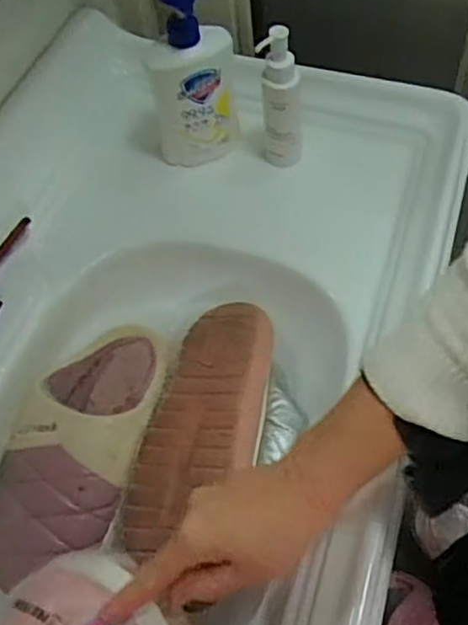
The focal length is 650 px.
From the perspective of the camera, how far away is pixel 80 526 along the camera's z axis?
0.575 m

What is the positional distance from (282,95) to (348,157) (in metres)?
0.152

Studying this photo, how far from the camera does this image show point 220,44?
610mm

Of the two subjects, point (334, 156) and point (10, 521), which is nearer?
point (10, 521)

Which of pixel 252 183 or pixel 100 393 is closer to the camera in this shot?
pixel 100 393

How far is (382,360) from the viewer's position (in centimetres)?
39.5

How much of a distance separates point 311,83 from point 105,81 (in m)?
0.247

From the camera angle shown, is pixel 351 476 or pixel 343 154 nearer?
pixel 351 476

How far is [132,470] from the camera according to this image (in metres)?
0.609

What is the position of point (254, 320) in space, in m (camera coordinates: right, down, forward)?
(0.021, 0.007, 0.638)

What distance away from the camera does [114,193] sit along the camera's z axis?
694mm

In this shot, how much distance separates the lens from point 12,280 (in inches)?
24.98

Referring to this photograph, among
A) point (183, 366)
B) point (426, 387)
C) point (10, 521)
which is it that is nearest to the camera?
point (426, 387)

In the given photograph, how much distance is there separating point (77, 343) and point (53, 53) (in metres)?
0.341

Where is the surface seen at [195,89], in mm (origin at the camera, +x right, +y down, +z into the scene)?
(-38, -220, 629)

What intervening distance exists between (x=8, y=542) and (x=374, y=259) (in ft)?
1.559

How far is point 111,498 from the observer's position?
0.578 meters

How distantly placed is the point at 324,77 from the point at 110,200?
0.897 ft

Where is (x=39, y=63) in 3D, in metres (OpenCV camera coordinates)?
(-0.221, -0.283, 0.732)

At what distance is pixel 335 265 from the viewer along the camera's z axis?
770 millimetres

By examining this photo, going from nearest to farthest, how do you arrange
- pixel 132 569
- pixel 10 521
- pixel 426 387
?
pixel 426 387, pixel 132 569, pixel 10 521

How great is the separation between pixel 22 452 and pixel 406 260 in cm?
42.6

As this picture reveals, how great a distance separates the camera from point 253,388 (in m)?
0.597
